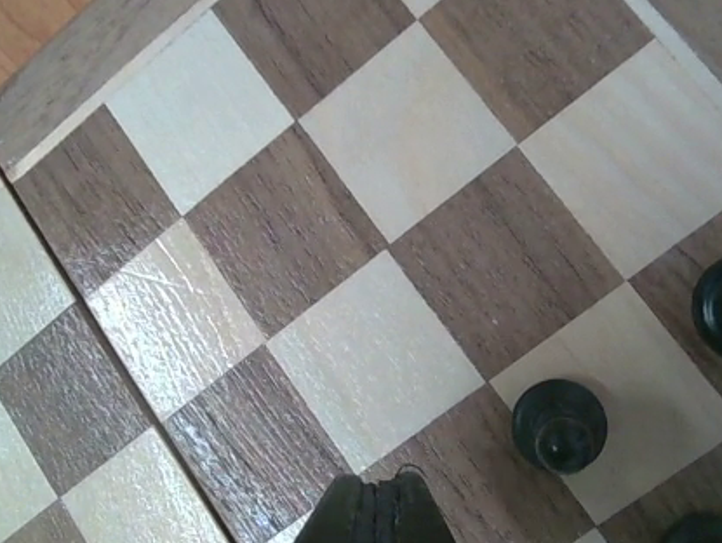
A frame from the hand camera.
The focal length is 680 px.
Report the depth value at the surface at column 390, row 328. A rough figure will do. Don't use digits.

thirteen centimetres

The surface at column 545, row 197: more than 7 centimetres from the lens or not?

yep

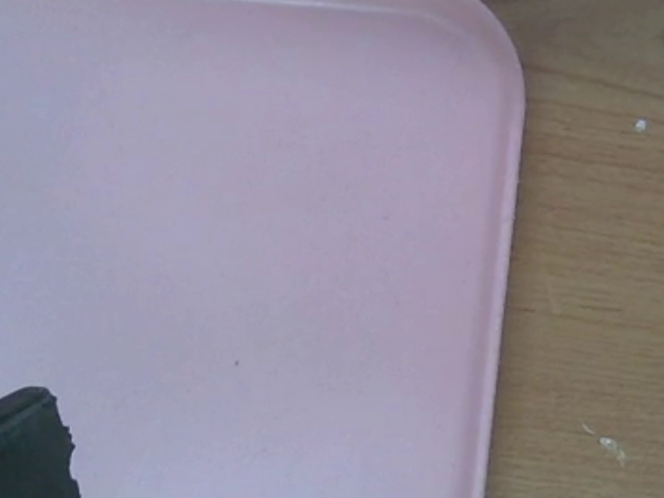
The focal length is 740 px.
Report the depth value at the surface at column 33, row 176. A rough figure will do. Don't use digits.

twenty-two centimetres

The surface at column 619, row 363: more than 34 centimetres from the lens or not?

nope

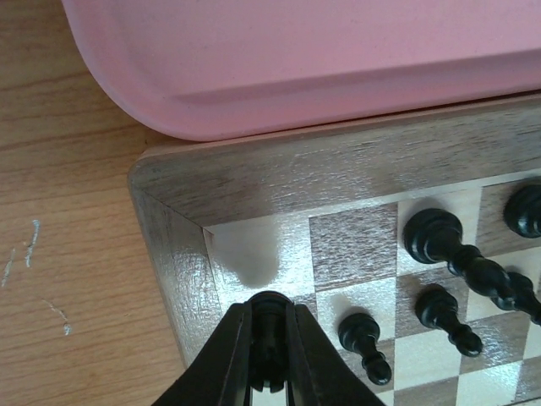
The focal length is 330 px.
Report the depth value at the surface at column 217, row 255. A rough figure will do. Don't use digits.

eleven centimetres

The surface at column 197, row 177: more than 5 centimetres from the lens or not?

yep

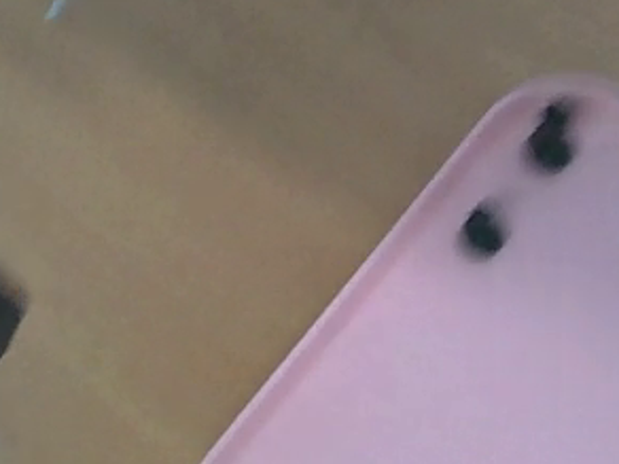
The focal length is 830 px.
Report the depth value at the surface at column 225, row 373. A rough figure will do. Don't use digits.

twenty-nine centimetres

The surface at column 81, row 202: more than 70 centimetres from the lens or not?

nope

